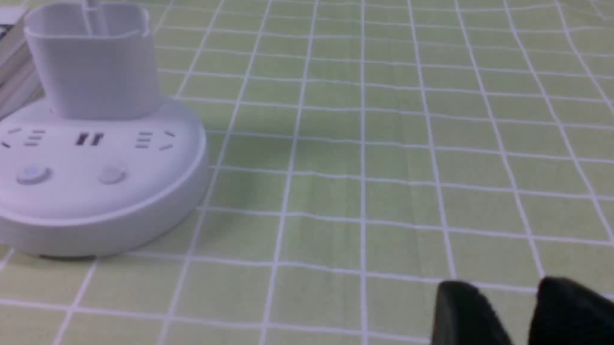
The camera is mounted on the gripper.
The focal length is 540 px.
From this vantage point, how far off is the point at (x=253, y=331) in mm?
263 mm
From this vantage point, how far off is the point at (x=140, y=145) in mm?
321 mm
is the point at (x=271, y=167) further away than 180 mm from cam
yes
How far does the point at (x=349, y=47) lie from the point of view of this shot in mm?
492 mm
